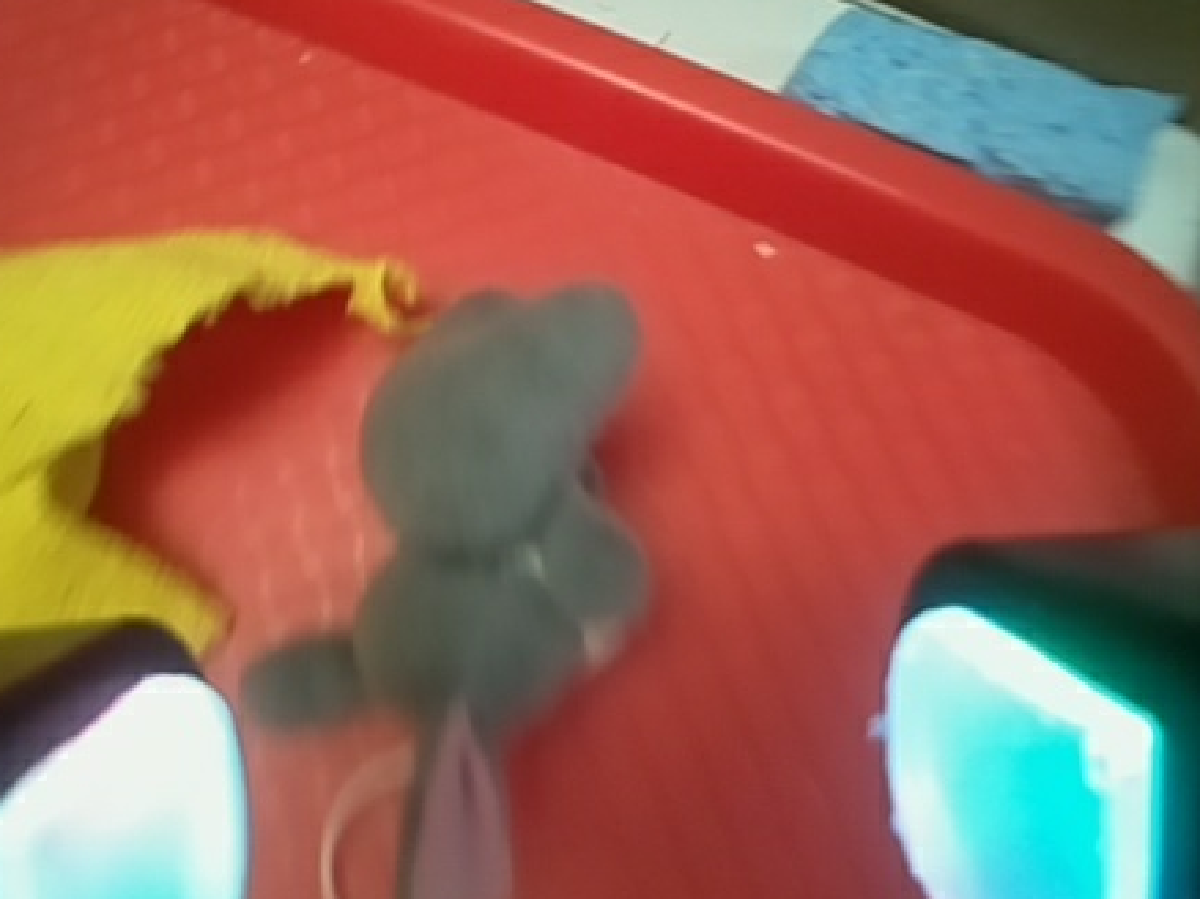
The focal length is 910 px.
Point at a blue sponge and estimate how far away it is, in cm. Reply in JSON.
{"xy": [987, 111], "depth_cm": 16.2}
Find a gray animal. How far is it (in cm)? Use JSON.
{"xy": [486, 535], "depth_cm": 11.7}
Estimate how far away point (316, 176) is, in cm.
17.3
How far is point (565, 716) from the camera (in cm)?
14.7
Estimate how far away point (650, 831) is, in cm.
14.2
